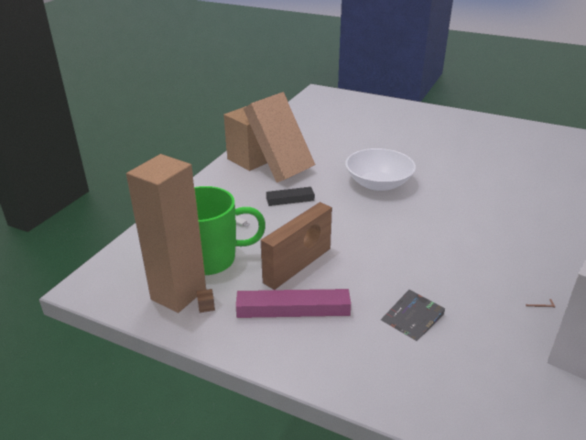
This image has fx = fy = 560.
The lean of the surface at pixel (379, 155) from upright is 29°.
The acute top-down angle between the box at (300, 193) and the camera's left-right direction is 12°.
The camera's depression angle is 34°.
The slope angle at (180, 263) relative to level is 90°.
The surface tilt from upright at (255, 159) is 0°.
